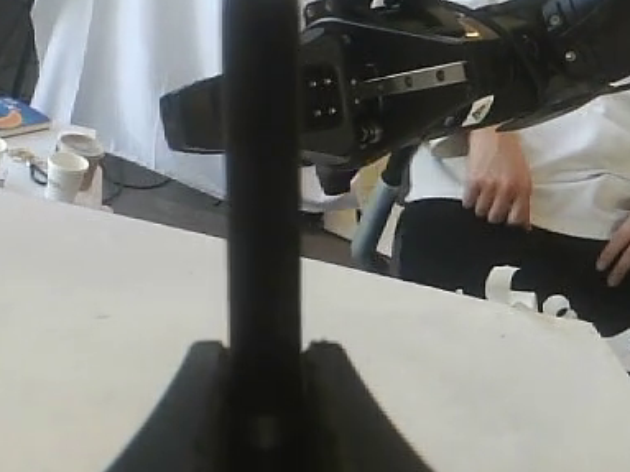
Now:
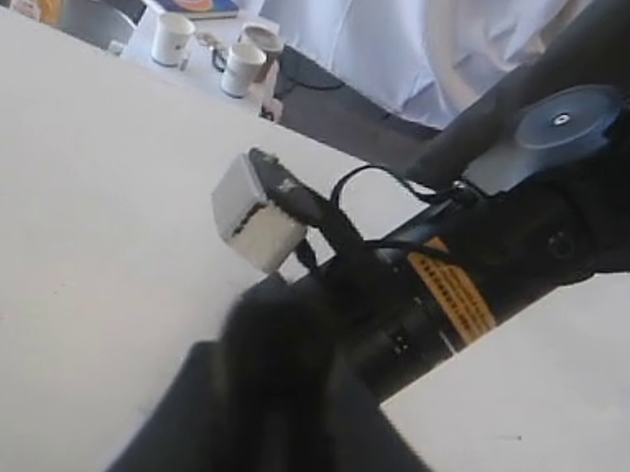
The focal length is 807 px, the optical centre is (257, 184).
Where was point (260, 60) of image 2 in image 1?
[83, 166]
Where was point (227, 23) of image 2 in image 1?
[40, 136]
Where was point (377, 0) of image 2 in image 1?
hidden
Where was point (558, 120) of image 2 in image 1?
moved
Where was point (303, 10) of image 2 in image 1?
[115, 114]
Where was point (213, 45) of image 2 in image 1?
[28, 160]
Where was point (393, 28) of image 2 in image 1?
hidden
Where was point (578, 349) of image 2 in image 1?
[462, 382]
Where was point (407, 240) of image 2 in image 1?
moved
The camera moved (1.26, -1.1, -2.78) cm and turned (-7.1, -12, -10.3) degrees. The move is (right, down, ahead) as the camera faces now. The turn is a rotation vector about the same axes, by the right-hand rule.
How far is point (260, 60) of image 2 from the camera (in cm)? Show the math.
Match in image 1: (83, 166)
Lens distortion: small
Corrected for the turn = (83, 166) rotated by (7.1, 12, 10.3) degrees = (268, 51)
Shift in y = 51 - 60 = -9 px, too small to triangulate
Estimated depth ≈ 157.5 cm
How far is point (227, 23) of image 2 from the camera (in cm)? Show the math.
Match in image 1: (40, 136)
Lens distortion: small
Corrected for the turn = (40, 136) rotated by (7.1, 12, 10.3) degrees = (232, 15)
Shift in y = 15 - 23 = -8 px, too small to triangulate
Estimated depth ≈ 178.3 cm
